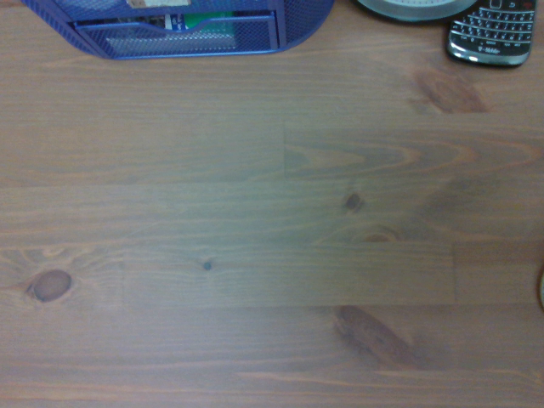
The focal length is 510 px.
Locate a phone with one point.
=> <490, 33>
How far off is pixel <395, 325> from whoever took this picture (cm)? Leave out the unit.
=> 35.8
